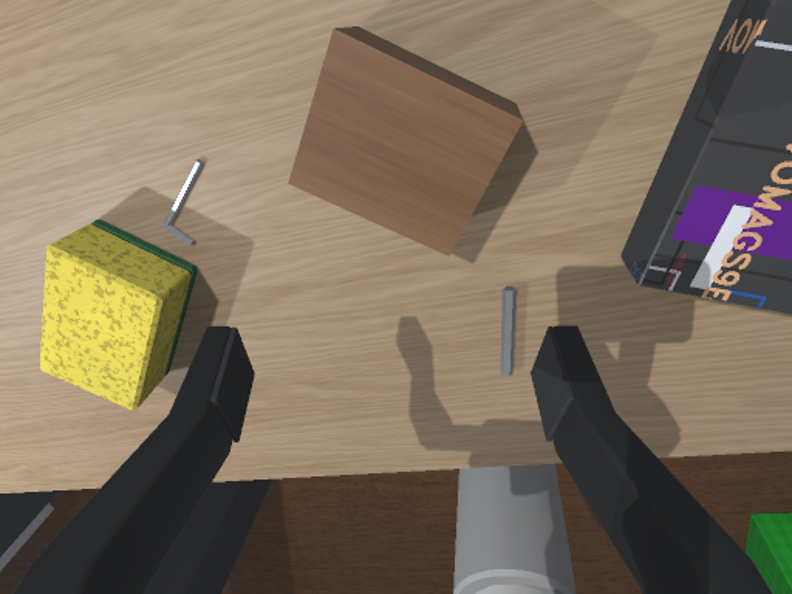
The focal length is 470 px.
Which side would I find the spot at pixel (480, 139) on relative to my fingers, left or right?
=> Right.
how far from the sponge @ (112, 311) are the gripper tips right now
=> ~175 millimetres.
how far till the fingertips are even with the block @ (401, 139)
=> ~81 millimetres.
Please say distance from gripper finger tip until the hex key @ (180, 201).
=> ~163 millimetres.
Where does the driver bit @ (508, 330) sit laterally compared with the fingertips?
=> 59 millimetres right.
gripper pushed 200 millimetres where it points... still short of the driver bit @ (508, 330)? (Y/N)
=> N.
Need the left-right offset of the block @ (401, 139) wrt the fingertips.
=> 3 millimetres right.
